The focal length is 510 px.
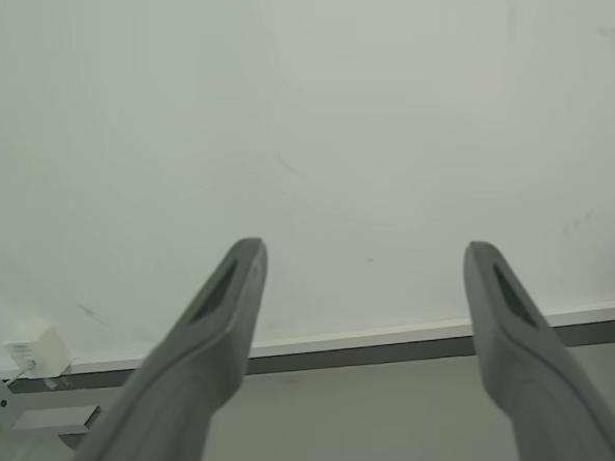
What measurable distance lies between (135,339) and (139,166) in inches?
14.11

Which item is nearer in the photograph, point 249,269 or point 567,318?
point 249,269

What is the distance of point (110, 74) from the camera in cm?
70.8

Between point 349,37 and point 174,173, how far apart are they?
1.078ft

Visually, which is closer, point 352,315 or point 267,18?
point 267,18

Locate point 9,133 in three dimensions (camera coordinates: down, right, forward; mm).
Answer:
(-146, -447, 809)

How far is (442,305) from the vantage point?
74.4 cm

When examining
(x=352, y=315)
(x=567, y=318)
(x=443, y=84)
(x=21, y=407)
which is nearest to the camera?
(x=443, y=84)

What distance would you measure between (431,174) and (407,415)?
1.167ft

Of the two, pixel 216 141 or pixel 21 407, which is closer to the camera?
pixel 216 141

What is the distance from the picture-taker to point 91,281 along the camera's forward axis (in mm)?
922

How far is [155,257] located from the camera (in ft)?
2.791

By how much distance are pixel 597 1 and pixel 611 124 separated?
5.52 inches

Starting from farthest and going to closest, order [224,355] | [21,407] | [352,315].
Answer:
[21,407] → [352,315] → [224,355]

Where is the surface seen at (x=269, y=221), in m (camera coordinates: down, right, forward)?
(-0.013, -0.056, 0.754)

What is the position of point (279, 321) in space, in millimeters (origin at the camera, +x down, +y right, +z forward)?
(151, -46, 849)

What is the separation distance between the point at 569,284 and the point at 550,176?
17.1cm

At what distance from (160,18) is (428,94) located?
0.347m

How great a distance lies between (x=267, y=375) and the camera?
3.016 ft

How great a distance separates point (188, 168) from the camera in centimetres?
74.9

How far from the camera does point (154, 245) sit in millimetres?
840

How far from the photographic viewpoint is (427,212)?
0.674m

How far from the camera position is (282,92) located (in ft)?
2.130
